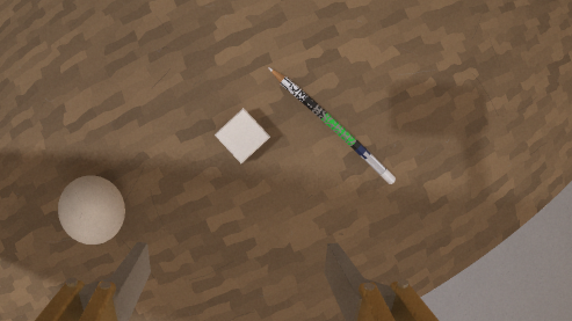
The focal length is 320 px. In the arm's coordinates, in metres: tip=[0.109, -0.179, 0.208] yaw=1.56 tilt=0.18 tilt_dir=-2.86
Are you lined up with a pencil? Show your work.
Pencil: at (334, 125)
Going straight down, the gripper lands at: (244, 215)
Offset right in the image ≈ 0.073 m
Offset up in the image ≈ 0.074 m
Image right, in the arm's axes = (cos(yaw), sin(yaw)) = (cos(1.56), sin(1.56)) = (0.011, 1.000)
Image up, in the arm's axes = (-sin(yaw), cos(yaw)) = (-1.000, 0.011)
Move = offset right × image right + offset up × image up = 0.073 × (0.011, 1.000) + 0.074 × (-1.000, 0.011) = (-0.073, 0.074) m
New position = tip + move = (0.109, -0.179) + (-0.073, 0.074) = (0.036, -0.105) m
Distance to move = √((-0.073)² + 0.074²) = 0.104 m
Lined up (within 0.02 m)? 0.104 ≥ 0.02, so no
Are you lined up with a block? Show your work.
Block: at (241, 136)
Going straight down, the gripper lands at: (244, 215)
Offset right in the image ≈ -0.001 m
Offset up in the image ≈ 0.064 m
Image right, in the arm's axes = (cos(yaw), sin(yaw)) = (cos(1.56), sin(1.56)) = (0.011, 1.000)
Image up, in the arm's axes = (-sin(yaw), cos(yaw)) = (-1.000, 0.011)
Move = offset right × image right + offset up × image up = -0.001 × (0.011, 1.000) + 0.064 × (-1.000, 0.011) = (-0.064, 0.000) m
New position = tip + move = (0.109, -0.179) + (-0.064, 0.000) = (0.045, -0.179) m
Distance to move = √((-0.064)² + 0.000²) = 0.064 m
Lined up (within 0.02 m)? 0.064 ≥ 0.02, so no
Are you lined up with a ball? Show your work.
Ball: at (91, 210)
Going straight down, the gripper lands at: (244, 215)
Offset right in the image ≈ -0.110 m
Offset up in the image ≈ 0.011 m
Image right, in the arm's axes = (cos(yaw), sin(yaw)) = (cos(1.56), sin(1.56)) = (0.011, 1.000)
Image up, in the arm's axes = (-sin(yaw), cos(yaw)) = (-1.000, 0.011)
Move = offset right × image right + offset up × image up = -0.110 × (0.011, 1.000) + 0.011 × (-1.000, 0.011) = (-0.012, -0.110) m
New position = tip + move = (0.109, -0.179) + (-0.012, -0.110) = (0.097, -0.289) m
Distance to move = √((-0.012)² + (-0.110)²) = 0.111 m
Lined up (within 0.02 m)? 0.111 ≥ 0.02, so no
